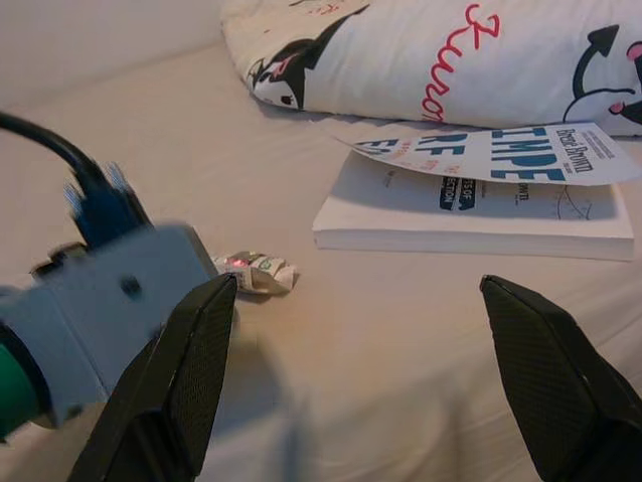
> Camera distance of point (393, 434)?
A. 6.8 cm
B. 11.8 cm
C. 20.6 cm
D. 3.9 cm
C.
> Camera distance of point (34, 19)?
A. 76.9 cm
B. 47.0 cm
A.
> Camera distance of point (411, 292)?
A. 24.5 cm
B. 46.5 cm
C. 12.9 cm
A.
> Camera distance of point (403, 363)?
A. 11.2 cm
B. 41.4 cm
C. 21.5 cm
C.
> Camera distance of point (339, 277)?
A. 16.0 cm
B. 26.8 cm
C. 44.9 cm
B.
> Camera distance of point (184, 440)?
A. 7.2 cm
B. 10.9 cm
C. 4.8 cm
A.
